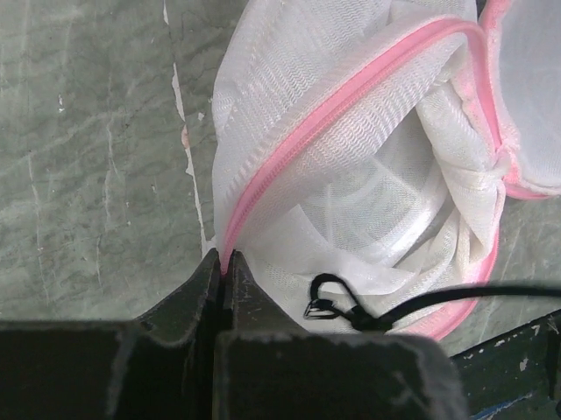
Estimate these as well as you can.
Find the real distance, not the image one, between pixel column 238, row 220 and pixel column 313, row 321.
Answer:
Approximately 3.9 in.
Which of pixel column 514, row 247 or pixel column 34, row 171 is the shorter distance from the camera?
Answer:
Pixel column 34, row 171.
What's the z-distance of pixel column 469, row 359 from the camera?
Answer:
Approximately 11.7 in.
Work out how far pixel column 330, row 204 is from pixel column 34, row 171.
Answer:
Approximately 5.3 in.
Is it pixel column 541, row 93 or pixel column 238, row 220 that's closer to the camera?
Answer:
Pixel column 238, row 220.
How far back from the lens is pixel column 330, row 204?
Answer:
Approximately 7.5 in.
